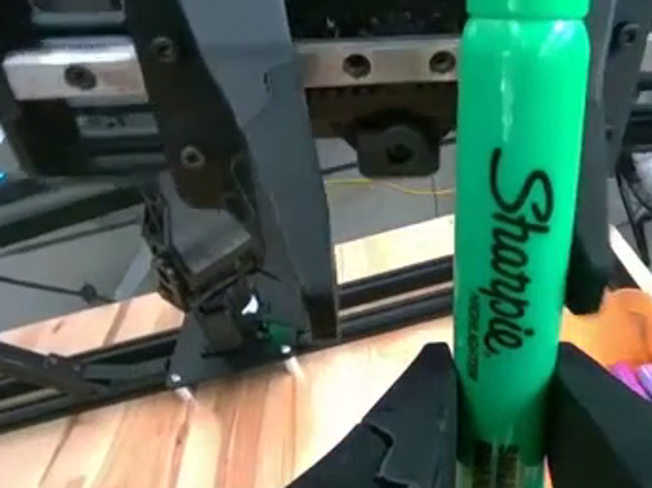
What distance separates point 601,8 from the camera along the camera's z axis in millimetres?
120

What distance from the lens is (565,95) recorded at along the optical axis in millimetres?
71

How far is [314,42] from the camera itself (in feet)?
0.470

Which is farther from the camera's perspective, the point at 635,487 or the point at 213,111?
the point at 213,111

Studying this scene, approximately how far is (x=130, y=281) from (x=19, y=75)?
7.897 ft

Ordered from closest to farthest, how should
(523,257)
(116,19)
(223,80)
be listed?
(523,257) < (223,80) < (116,19)

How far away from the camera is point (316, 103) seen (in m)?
0.156

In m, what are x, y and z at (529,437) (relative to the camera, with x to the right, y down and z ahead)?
(0.030, 0.029, 0.088)

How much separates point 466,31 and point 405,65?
0.236 ft

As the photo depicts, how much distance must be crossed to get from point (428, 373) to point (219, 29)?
7.4 cm

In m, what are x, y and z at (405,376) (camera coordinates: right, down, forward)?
(0.012, 0.019, 0.089)

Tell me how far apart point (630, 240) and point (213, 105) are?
6.542 ft

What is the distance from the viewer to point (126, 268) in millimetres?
2568

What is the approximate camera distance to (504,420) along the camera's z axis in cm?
8.7

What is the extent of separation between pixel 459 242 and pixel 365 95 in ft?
0.259

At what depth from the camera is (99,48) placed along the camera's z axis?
0.481 ft

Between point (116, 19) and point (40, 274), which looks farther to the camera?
point (40, 274)

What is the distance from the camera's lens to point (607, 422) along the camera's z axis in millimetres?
69

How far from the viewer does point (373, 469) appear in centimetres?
6.3

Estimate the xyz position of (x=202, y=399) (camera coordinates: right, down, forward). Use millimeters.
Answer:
(-113, 148, 611)

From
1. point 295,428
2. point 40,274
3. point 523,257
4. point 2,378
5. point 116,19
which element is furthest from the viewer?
point 40,274

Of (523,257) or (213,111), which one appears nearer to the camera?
(523,257)

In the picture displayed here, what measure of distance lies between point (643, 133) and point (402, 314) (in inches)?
17.87
